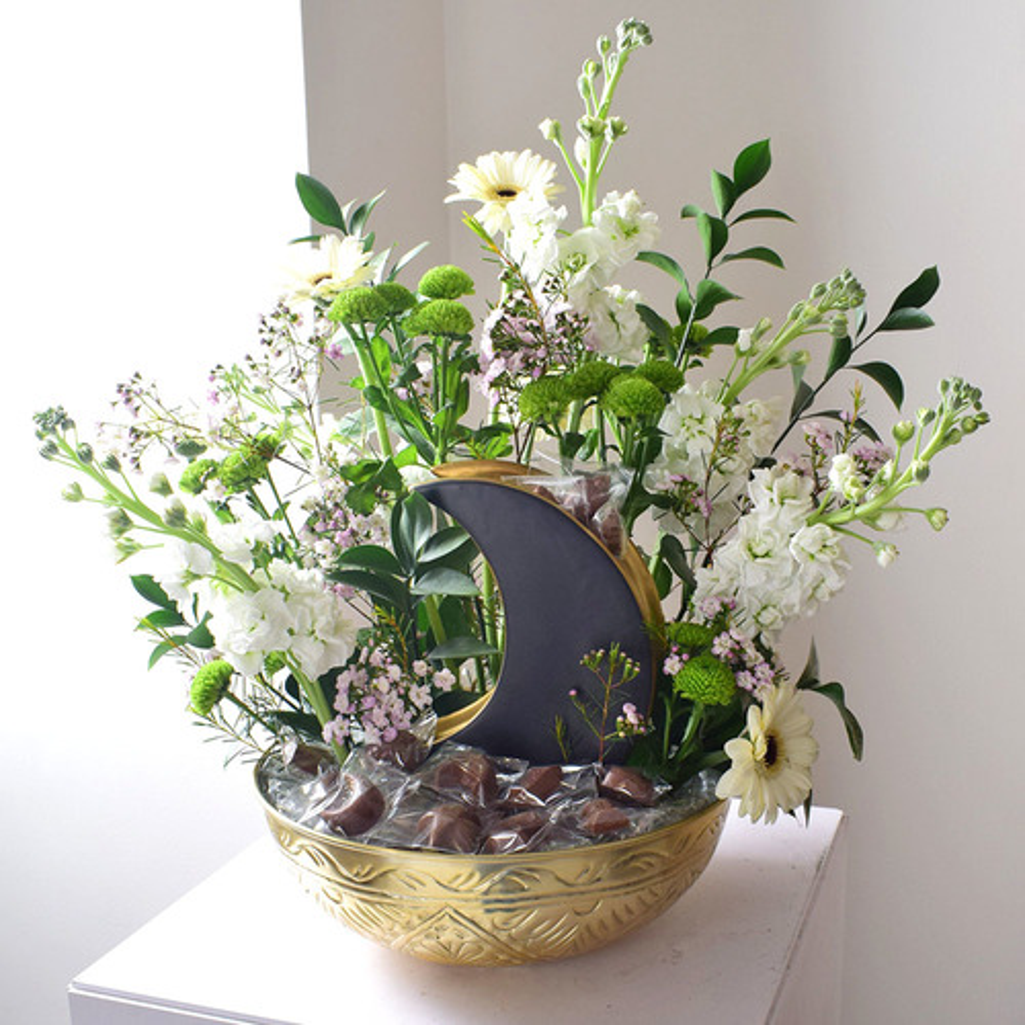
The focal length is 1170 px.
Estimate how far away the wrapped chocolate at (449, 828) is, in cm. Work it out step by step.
Endpoints: (416, 828), (482, 828)
Actual size ≈ 4.5 cm
Size in pixels = 482 − 416 = 66 px
Distance from the camera = focal length × actual size / size in pixels = 1170 × 4.5 / 66 = 79.8 cm
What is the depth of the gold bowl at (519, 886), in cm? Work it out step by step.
Endpoints: (261, 806), (721, 836)
Actual size ≈ 31.6 cm
Size in pixels = √((721 − 261)² + (836 − 806)²) = 461 px
Distance from the camera = focal length × actual size / size in pixels = 1170 × 31.6 / 461 = 80.2 cm
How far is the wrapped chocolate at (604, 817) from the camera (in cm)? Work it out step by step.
Endpoints: (577, 818), (629, 818)
Actual size ≈ 3.6 cm
Size in pixels = 629 − 577 = 52 px
Distance from the camera = focal length × actual size / size in pixels = 1170 × 3.6 / 52 = 81.0 cm
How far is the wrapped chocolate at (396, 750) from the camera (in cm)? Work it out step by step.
Endpoints: (368, 747), (418, 767)
Actual size ≈ 4.0 cm
Size in pixels = √((418 − 368)² + (767 − 747)²) = 54 px
Distance from the camera = focal length × actual size / size in pixels = 1170 × 4.0 / 54 = 86.7 cm
